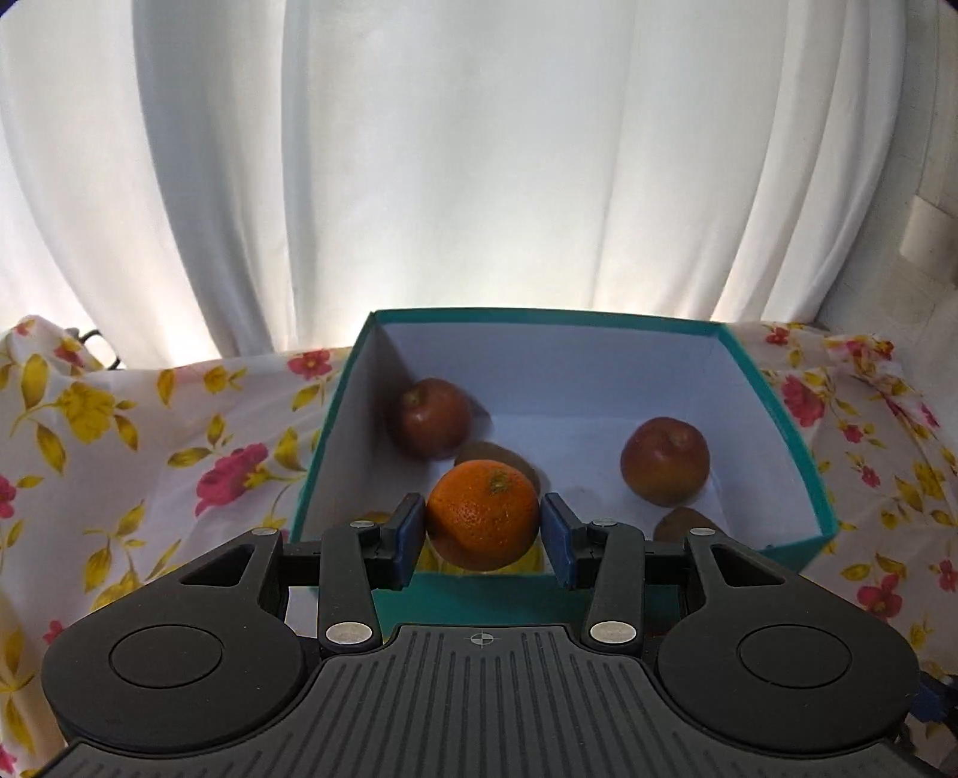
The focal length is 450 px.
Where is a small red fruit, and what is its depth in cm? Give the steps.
Pixel: (430, 419)
Opposite edges: (413, 455), (451, 383)
Apparent size = sqrt((451 - 413)^2 + (455 - 383)^2) = 81 px
Physical size ≈ 6.2 cm
Distance = focal length * physical size / apparent size = 450 * 6.2 / 81 = 34.4 cm
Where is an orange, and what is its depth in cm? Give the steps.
Pixel: (484, 506)
Opposite edges: (482, 459), (482, 571)
Apparent size = 571 - 459 = 112 px
Physical size ≈ 3.4 cm
Distance = focal length * physical size / apparent size = 450 * 3.4 / 112 = 13.7 cm
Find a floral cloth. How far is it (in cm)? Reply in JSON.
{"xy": [127, 474], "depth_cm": 30.8}
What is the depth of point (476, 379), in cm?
37.2
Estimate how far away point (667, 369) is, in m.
0.358
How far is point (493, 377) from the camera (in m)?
0.370
